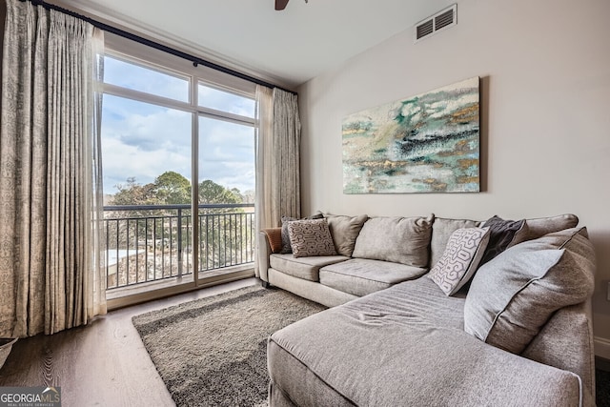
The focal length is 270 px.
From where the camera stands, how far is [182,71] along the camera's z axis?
2979 mm

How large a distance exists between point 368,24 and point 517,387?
2.93m

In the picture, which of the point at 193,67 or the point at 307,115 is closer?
the point at 193,67

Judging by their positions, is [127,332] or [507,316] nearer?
[507,316]

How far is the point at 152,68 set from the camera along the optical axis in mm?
2828

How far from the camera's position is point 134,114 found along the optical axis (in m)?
2.78

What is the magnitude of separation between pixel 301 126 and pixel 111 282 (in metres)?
3.05

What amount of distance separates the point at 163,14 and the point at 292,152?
6.66ft

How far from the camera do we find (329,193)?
3576 mm

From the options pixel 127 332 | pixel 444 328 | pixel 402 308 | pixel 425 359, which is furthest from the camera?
pixel 127 332

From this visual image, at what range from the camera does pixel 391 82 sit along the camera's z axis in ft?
9.29

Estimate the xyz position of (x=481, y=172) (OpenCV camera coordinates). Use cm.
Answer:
(148, -26, 222)

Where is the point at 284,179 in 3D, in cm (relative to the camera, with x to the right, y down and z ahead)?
(-29, -34, 375)

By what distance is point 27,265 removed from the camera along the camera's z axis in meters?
2.00

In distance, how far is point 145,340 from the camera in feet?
6.31

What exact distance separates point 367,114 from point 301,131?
47.2 inches

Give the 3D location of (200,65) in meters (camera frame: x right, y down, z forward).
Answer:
(-1.21, -1.60, 3.08)

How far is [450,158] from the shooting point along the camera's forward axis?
7.75 feet

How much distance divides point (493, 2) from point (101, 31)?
11.0ft

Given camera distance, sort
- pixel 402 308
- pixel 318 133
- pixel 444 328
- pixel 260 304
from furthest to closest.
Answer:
pixel 318 133
pixel 260 304
pixel 402 308
pixel 444 328

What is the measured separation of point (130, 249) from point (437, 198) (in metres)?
3.38

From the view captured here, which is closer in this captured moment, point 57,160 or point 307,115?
point 57,160

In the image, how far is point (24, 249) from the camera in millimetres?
1991
